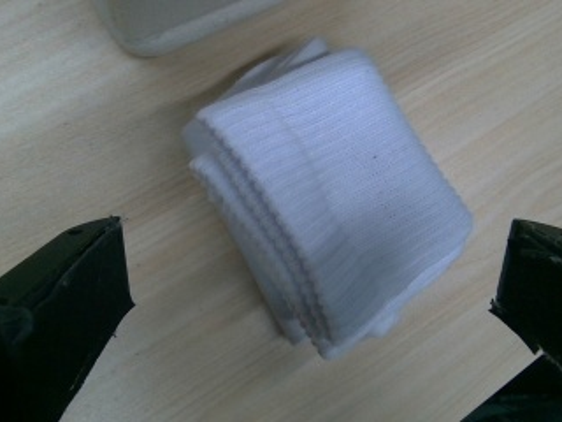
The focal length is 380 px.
I'm curious how wide the white cloth is. Tell me briefly. The span of the white cloth from edge to edge is 69 millimetres.
